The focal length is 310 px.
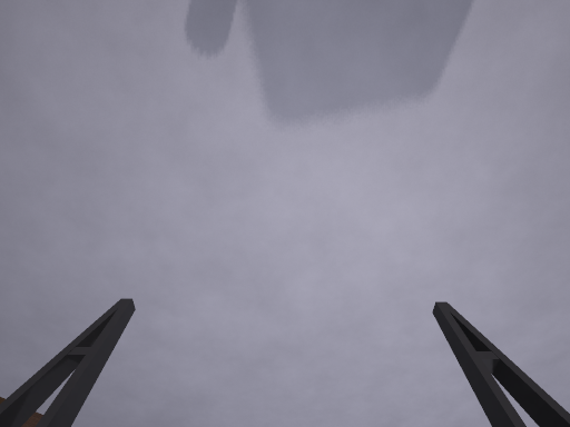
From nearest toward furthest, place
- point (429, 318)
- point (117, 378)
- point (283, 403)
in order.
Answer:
point (429, 318)
point (117, 378)
point (283, 403)

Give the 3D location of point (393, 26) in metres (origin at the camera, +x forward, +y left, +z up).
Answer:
(0.201, -0.071, 0.122)

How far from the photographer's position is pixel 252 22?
200 millimetres

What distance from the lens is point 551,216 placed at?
0.272m

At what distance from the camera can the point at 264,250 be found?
286mm

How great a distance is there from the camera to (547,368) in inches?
14.77

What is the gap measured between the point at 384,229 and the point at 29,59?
295 mm

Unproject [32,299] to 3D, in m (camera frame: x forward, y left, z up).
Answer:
(0.313, 0.255, -0.087)

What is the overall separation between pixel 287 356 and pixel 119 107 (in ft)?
0.997

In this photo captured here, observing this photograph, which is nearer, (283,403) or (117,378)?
(117,378)

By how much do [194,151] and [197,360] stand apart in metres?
0.253

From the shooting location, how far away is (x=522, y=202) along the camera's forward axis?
0.265 m

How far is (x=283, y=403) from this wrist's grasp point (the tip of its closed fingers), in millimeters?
380

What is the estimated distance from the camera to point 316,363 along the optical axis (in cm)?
36.6

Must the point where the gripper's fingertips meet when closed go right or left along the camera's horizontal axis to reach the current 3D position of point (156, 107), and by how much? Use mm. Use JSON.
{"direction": "left", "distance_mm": 93}

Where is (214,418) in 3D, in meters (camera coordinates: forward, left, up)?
(0.420, 0.096, -0.279)

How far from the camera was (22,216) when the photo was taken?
0.266 meters

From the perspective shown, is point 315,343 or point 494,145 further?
point 315,343

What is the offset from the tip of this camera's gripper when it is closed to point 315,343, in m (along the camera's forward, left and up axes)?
(0.255, -0.035, -0.118)

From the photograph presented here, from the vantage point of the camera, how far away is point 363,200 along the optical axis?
0.262 m

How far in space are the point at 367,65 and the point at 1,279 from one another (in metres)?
0.381

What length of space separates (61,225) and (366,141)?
0.268m

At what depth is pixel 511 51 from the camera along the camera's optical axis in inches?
8.24

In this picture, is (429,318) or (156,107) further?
(429,318)

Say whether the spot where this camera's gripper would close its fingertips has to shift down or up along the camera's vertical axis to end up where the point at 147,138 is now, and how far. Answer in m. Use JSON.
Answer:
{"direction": "up", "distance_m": 0.085}

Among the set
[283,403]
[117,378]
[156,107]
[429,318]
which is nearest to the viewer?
[156,107]

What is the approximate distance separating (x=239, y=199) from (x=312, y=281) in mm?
112
